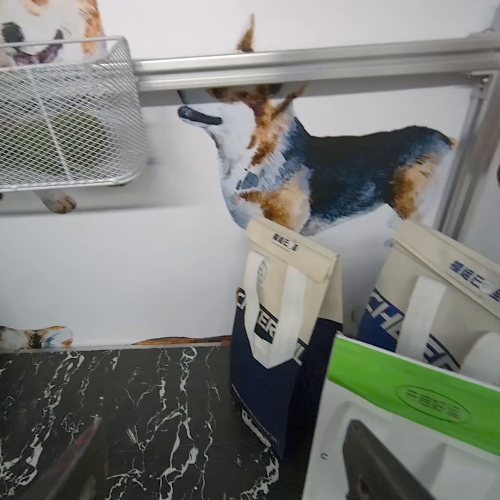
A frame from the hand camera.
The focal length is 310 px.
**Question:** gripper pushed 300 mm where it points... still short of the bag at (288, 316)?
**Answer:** no

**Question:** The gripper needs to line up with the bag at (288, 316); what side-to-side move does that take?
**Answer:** 62 mm right.

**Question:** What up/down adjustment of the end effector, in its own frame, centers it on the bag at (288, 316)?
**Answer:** Shift 109 mm down.

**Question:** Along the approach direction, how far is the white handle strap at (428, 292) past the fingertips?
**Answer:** About 211 mm along the axis.

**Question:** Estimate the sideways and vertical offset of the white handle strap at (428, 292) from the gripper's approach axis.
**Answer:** You'd move 204 mm right and 84 mm down.

